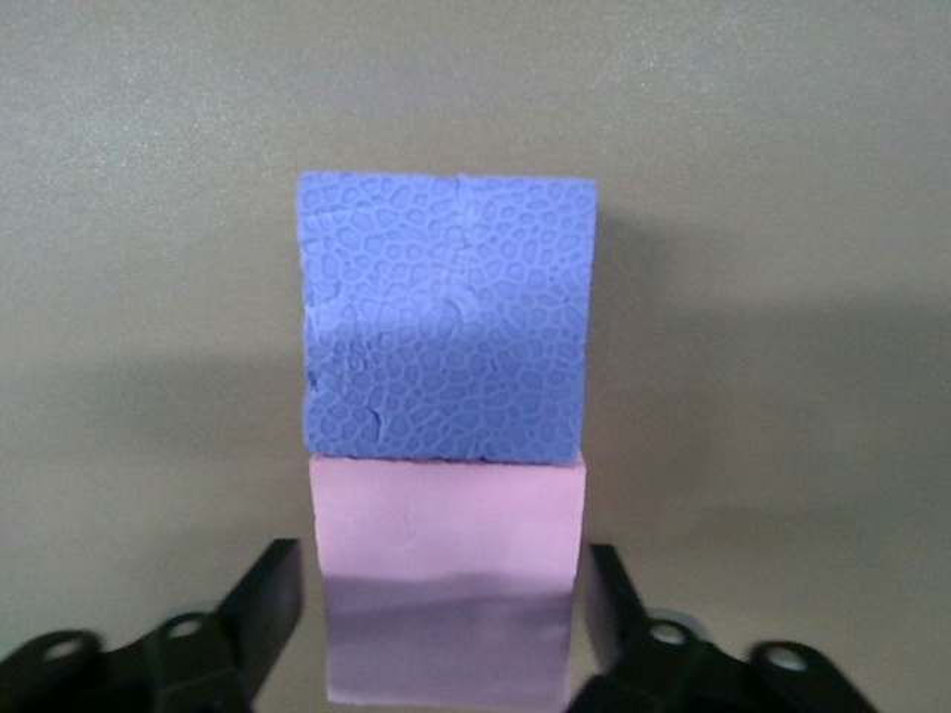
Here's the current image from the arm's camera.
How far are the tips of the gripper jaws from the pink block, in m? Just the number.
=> 0.039
